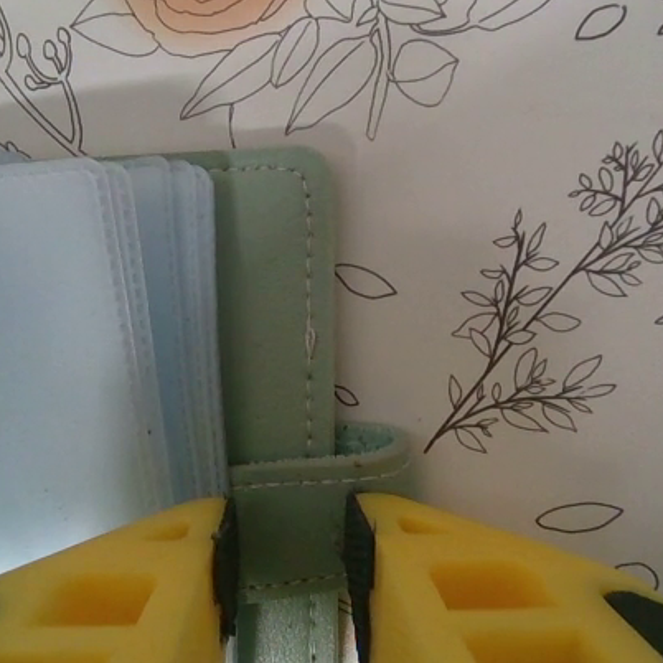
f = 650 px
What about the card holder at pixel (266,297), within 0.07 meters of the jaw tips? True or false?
true
